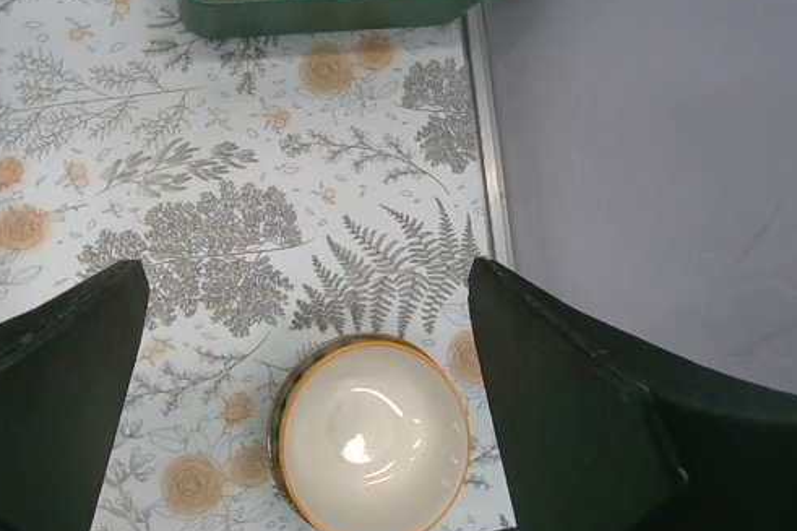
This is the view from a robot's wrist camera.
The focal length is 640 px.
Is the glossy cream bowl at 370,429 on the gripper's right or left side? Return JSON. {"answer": "right"}
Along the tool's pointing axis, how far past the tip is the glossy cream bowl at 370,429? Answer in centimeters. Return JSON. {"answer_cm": 6.2}
